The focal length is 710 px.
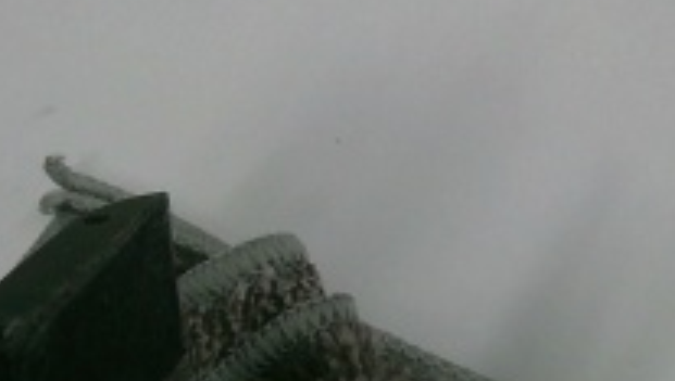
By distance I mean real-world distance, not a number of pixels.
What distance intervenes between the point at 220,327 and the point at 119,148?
0.10 m

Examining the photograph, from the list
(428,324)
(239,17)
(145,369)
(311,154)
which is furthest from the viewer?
(239,17)

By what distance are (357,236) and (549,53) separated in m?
0.08

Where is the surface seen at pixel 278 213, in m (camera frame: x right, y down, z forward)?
(-0.015, 0.006, 0.188)

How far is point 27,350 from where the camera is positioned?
0.07 meters

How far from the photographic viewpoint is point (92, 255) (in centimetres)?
8.1

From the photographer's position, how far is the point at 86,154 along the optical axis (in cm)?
19.9

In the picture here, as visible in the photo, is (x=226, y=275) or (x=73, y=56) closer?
(x=226, y=275)

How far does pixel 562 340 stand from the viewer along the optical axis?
170 mm

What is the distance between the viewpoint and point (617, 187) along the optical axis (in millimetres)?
186

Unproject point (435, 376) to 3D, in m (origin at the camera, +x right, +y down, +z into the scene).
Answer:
(0.019, 0.037, 0.138)

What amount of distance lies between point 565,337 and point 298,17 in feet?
0.39

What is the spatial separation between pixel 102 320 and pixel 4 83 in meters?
0.15

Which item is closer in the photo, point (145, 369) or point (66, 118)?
point (145, 369)

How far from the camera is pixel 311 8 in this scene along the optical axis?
216 mm

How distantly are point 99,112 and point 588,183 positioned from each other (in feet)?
0.45

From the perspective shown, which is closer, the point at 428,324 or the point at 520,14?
the point at 428,324

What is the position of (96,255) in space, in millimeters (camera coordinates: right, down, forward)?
(-27, 7, 81)

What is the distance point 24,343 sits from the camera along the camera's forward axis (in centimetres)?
6.7

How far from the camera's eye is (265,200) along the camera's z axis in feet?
0.62

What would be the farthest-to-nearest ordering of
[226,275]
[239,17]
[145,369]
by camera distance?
1. [239,17]
2. [226,275]
3. [145,369]

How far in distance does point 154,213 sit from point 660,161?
0.15m

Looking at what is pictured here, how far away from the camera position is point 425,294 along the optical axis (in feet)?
0.58
